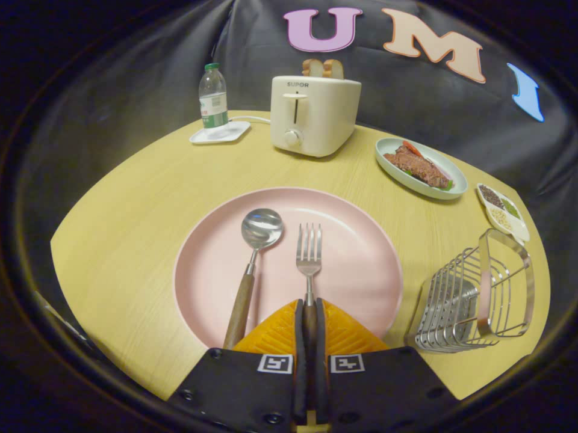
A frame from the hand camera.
Depth of the spoon from the viewer? A rough figure will do. 153 millimetres
distance from the surface at (x=265, y=271) to the surface at (x=323, y=119)? A rough figure will do. 260 millimetres
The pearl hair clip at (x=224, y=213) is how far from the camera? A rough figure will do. not in view
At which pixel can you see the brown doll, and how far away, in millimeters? not found
How far from the camera would you say the surface at (x=297, y=163) is? A rough figure will do. 328 millimetres
How much distance separates the camera from the fork? A rough figure will do. 191 millimetres
Give the pixel coordinates of a pink plate. (x=345, y=270)
